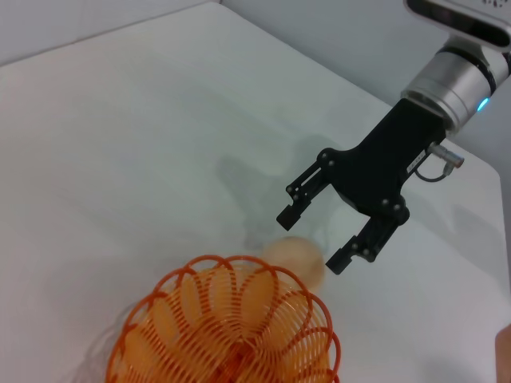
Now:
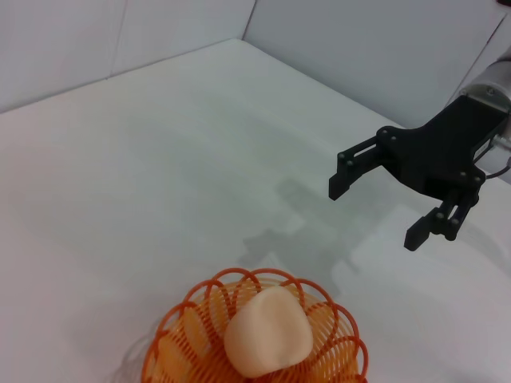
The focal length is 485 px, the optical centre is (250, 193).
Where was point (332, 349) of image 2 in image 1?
[304, 339]
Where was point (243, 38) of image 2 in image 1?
[221, 2]
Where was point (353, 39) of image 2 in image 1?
[336, 9]
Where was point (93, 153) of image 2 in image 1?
[58, 126]
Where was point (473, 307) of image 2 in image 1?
[445, 291]
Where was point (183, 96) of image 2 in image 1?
[157, 64]
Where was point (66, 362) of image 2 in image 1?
[27, 356]
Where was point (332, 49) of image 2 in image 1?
[314, 19]
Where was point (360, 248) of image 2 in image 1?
[336, 231]
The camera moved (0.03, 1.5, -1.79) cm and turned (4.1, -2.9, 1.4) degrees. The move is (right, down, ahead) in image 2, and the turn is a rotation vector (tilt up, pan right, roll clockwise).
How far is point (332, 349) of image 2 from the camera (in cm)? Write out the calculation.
Match in image 1: (304, 339)
Lens distortion: small
With the camera's turn undone = (304, 339) rotated by (-4.1, 2.9, -1.4) degrees = (335, 377)
Shift in y = 377 − 349 = 28 px
Pixels from centre = 377 − 193 = 184 px
Depth = (focal length × move down − pixels from centre × move ahead) ÷ shift = (485 × 1.5 − 184 × (-1.79)) ÷ 28 = (727.5 − (-329.36)) ÷ 28 = 1056.86 ÷ 28 = 37.7 cm
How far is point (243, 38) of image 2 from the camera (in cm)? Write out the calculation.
Match in image 1: (221, 2)
Lens distortion: small
With the camera's turn undone = (221, 2) rotated by (-4.1, 2.9, -1.4) degrees = (242, 42)
Shift in y = 42 − 38 = 4 px, too small to triangulate
Depth by eye ≈ 93.8 cm
